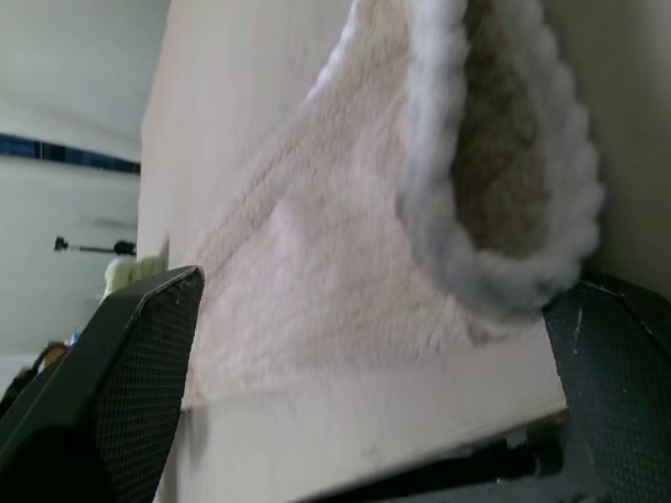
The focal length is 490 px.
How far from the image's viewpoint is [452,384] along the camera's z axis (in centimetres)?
11.7

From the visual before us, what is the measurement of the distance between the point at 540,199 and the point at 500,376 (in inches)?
1.55

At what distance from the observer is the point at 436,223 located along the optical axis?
8.3cm

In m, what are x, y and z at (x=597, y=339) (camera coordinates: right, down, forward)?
(0.040, 0.014, 0.076)

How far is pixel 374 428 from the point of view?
0.487 ft

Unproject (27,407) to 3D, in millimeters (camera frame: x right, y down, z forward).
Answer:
(-36, 18, 56)

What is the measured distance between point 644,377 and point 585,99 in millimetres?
48

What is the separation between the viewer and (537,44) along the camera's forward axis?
0.292 feet

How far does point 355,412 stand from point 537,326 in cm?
8.0

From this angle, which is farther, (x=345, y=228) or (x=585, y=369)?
(x=345, y=228)

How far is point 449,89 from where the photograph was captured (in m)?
0.085

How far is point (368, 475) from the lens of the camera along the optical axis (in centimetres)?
15.5

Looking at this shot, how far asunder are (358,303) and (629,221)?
3.24 inches

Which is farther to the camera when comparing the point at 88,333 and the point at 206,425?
the point at 206,425

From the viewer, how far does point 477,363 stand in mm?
109

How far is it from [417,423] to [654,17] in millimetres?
103

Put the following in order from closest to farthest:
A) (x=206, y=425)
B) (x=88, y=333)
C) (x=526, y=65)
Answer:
(x=88, y=333) < (x=526, y=65) < (x=206, y=425)

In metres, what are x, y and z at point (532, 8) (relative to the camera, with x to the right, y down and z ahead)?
(0.037, -0.046, 0.090)

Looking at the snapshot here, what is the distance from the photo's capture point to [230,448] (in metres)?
0.276

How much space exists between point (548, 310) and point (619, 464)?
0.083 feet

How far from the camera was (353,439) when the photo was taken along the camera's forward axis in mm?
161

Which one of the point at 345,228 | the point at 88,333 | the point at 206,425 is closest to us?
the point at 88,333

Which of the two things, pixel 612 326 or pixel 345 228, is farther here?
pixel 345 228
